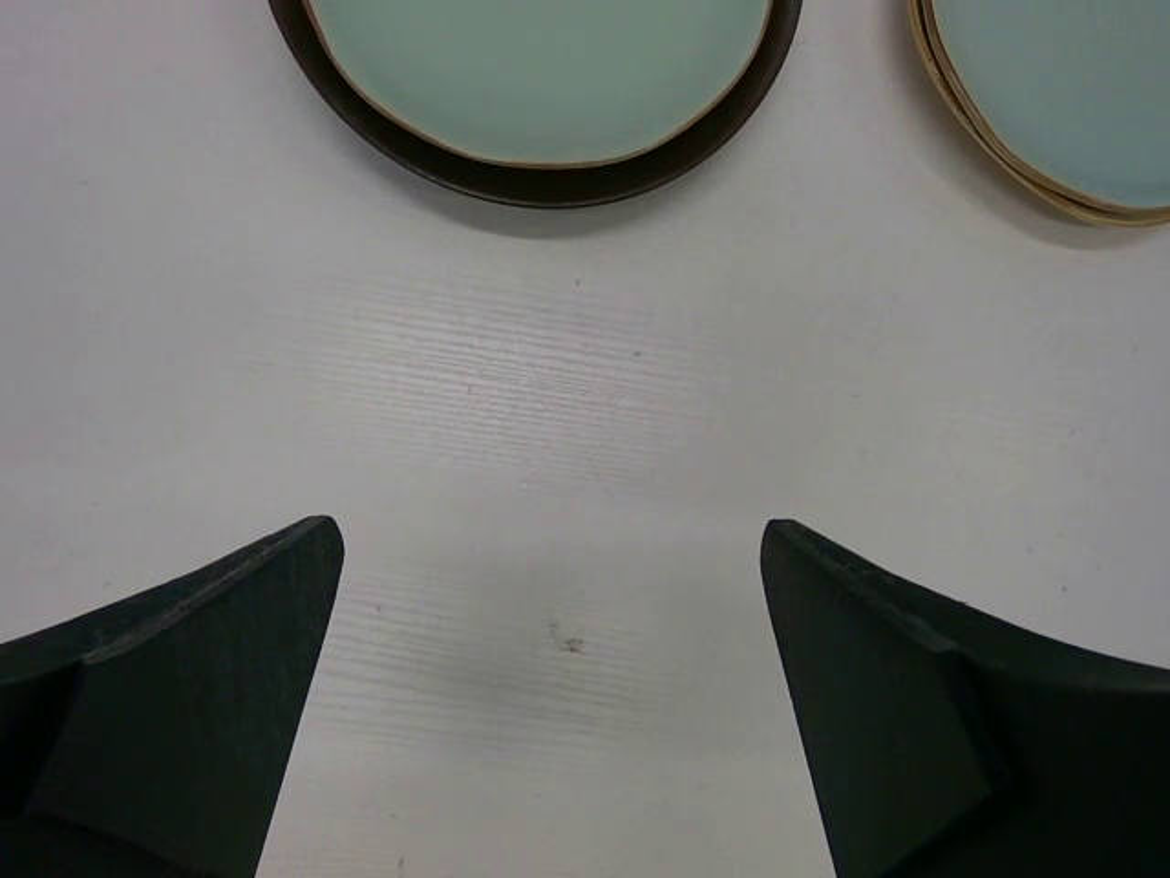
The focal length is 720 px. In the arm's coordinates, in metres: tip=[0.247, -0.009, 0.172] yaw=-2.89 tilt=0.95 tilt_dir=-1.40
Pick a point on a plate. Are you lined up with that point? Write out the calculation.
Plate: at (531, 83)
Where the gripper would land if lowered straight down: (522, 513)
Gap right in the image ≈ 0.001 m
Gap up in the image ≈ 0.177 m
Image right, in the arm's axes = (cos(yaw), sin(yaw)) = (cos(-2.89), sin(-2.89)) = (-0.969, -0.249)
Image up, in the arm's axes = (-sin(yaw), cos(yaw)) = (0.249, -0.969)
Move = gap right × image right + gap up × image up = 0.001 × (-0.969, -0.249) + 0.177 × (0.249, -0.969) = (0.043, -0.172) m
Target = tip + move = (0.247, -0.009) + (0.043, -0.172) = (0.290, -0.181) m
Length of the move = √(0.043² + (-0.172)²) = 0.177 m
Lined up (within 0.02 m)? 0.177 ≥ 0.02, so no
